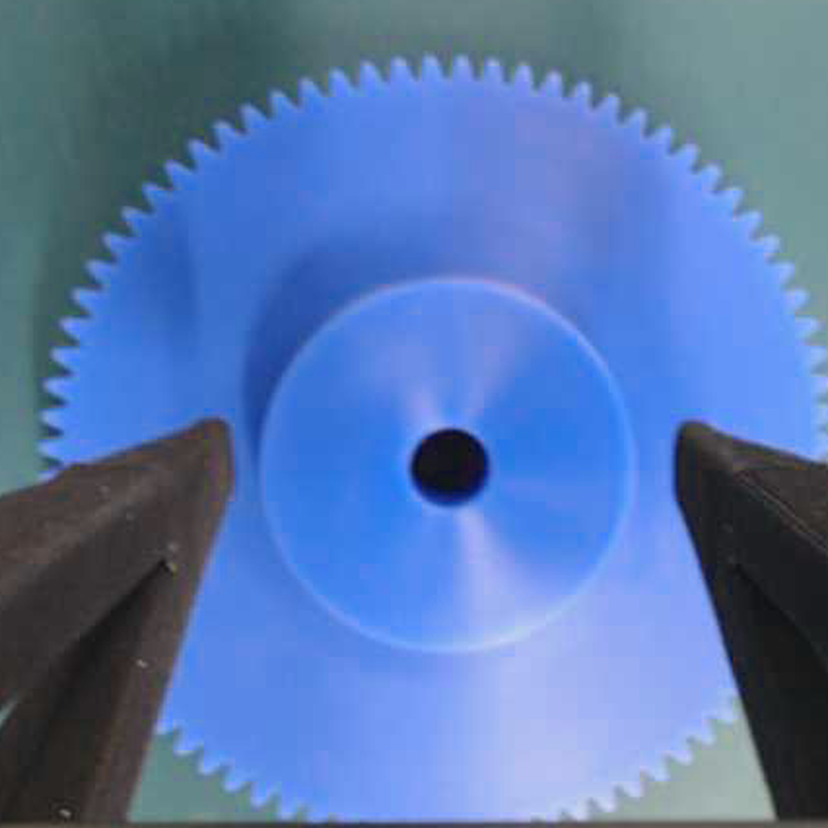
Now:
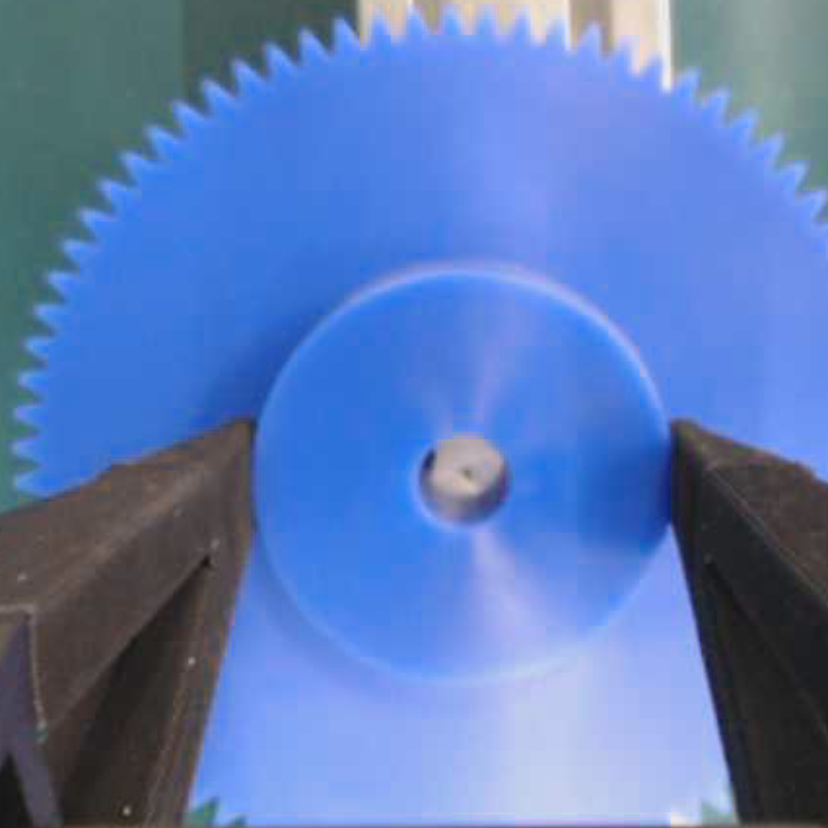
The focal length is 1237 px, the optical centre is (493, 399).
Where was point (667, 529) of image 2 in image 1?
moved
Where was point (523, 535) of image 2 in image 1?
moved
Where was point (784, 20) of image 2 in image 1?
out of view
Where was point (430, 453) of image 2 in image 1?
moved
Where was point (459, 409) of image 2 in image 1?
moved
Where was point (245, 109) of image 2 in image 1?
moved
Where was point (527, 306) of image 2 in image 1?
moved
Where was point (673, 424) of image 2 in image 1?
moved
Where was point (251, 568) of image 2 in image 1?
moved
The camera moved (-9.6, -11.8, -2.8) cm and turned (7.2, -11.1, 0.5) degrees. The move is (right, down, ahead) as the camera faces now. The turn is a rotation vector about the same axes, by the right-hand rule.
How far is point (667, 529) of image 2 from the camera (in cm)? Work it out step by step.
Same point in image 1: it moved, so can't triangulate
Depth ≈ 14.8 cm
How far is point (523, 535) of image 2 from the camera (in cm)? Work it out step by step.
Same point in image 1: it moved, so can't triangulate
Depth ≈ 14.7 cm
